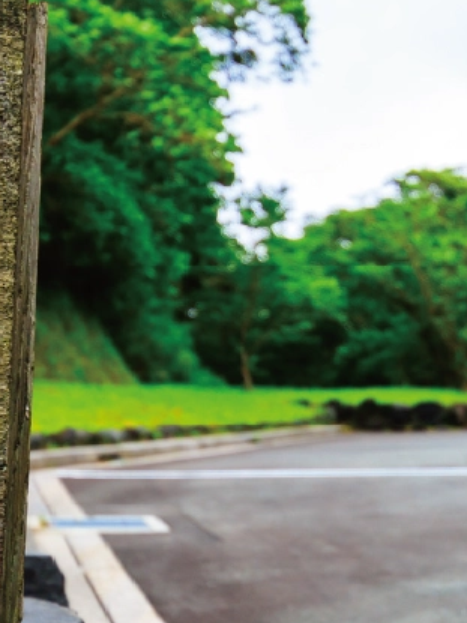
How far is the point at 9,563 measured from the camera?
2184 millimetres

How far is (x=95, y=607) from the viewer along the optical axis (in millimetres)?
7190

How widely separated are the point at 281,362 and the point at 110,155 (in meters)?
16.3

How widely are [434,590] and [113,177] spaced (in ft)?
62.0

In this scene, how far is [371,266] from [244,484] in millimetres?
23793

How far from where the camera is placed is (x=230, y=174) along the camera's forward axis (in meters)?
25.8

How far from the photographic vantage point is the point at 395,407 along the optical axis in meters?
25.8

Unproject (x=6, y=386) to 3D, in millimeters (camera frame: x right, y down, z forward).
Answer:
(-381, 126, 2003)

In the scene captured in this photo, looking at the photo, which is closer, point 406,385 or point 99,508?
point 99,508

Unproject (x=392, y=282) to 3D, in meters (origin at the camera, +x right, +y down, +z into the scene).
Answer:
(4.95, -0.87, 37.30)

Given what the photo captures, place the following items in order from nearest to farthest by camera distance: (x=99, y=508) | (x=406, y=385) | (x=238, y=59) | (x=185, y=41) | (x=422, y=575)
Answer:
(x=422, y=575)
(x=99, y=508)
(x=185, y=41)
(x=238, y=59)
(x=406, y=385)

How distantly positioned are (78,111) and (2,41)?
21437 mm

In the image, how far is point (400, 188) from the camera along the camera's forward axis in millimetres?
38571

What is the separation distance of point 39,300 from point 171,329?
6907 mm

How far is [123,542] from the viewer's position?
939cm

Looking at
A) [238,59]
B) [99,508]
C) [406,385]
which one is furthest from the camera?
[406,385]

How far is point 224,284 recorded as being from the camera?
33.9 metres

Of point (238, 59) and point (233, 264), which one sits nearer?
point (238, 59)

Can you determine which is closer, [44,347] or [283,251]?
[44,347]

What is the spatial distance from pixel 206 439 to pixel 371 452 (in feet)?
9.82

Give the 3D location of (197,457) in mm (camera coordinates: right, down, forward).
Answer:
(-530, 2135, 17378)

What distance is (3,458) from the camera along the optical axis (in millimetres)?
2001

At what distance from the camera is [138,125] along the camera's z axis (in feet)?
75.9
